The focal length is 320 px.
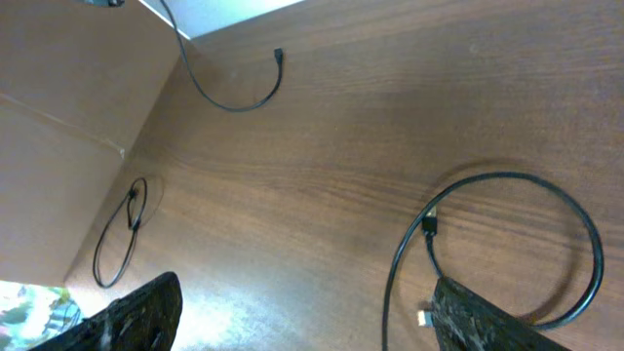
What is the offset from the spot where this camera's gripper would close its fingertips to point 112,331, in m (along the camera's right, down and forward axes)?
(-0.039, -0.004, -0.033)

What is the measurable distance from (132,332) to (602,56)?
425mm

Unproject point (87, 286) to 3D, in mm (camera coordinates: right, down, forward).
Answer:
(-539, 270, 760)

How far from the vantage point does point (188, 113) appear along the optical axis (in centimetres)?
80.4

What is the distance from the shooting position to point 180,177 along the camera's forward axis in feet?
2.28

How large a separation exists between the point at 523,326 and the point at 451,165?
307 millimetres

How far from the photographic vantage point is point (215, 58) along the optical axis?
0.84 metres

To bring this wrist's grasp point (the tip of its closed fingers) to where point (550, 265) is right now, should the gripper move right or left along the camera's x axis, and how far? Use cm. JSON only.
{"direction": "right", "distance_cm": 20.3}

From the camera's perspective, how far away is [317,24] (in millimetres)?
619

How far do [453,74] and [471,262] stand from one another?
0.23 m

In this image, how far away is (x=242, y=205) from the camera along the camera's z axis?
1.754 ft

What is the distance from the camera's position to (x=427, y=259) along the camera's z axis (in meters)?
0.32

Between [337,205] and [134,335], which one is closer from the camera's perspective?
[134,335]

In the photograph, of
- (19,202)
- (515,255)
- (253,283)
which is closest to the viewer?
(515,255)

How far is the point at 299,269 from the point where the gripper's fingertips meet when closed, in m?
0.33

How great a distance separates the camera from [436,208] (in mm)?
339

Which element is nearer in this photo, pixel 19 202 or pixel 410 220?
pixel 410 220

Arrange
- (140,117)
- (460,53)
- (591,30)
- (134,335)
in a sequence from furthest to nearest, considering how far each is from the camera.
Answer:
(140,117) → (460,53) → (591,30) → (134,335)

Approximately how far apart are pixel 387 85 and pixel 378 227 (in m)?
0.21

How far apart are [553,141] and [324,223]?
0.860 ft

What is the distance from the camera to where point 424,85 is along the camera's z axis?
41.2cm

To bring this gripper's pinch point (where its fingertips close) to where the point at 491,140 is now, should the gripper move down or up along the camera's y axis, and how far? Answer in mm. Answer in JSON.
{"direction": "up", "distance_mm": 71}

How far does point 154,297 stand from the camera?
7.8 centimetres

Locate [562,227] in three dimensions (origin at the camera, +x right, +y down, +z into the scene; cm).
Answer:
(21.7, 4.5, 26.8)

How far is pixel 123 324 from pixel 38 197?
38.67 inches

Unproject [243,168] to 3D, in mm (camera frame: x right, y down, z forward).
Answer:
(-119, -12, 573)

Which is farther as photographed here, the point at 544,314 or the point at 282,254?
the point at 282,254
